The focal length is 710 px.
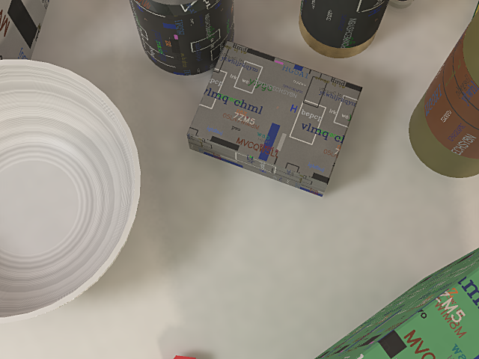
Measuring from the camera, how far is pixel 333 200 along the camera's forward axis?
17.36 inches

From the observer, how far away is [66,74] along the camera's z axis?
0.405 m

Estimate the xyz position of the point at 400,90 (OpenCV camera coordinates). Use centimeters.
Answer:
(10.5, -5.8, 46.1)

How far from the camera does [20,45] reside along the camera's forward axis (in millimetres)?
445

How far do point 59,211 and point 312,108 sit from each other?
0.547 ft

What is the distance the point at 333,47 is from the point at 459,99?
115mm

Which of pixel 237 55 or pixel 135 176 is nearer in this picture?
pixel 135 176

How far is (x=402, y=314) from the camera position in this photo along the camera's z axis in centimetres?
25.8

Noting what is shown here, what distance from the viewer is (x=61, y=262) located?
0.424m

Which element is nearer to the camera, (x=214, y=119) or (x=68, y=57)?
(x=214, y=119)

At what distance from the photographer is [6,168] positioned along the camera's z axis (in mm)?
443

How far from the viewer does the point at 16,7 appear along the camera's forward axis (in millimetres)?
427

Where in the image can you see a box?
[273,117]

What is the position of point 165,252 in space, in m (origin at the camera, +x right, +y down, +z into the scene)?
(-0.045, 0.044, 0.432)

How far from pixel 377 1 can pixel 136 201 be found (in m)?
0.177

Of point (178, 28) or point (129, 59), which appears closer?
point (178, 28)

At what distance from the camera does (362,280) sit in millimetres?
427

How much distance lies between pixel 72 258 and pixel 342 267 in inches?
6.39
